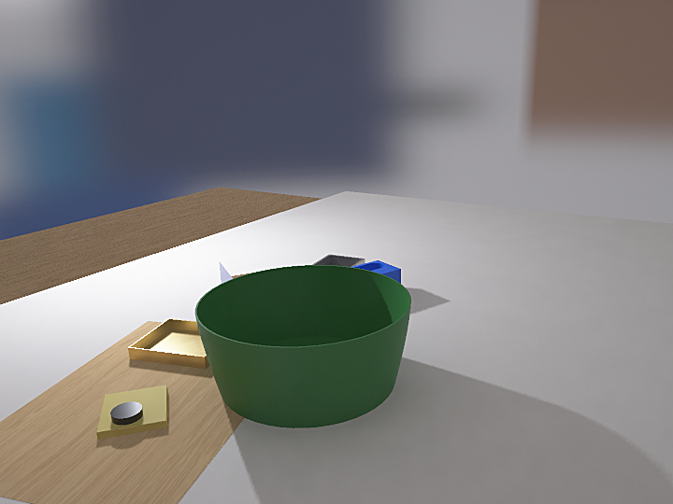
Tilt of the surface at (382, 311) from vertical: 10°
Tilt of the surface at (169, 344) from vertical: 90°
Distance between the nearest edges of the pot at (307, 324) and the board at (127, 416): 5.7cm
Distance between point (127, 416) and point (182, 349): 18.5cm
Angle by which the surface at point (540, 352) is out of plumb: 90°
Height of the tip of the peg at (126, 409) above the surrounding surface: 0.8cm
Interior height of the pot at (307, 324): 10.0cm
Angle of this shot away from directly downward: 73°
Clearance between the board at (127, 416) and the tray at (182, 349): 5.9cm
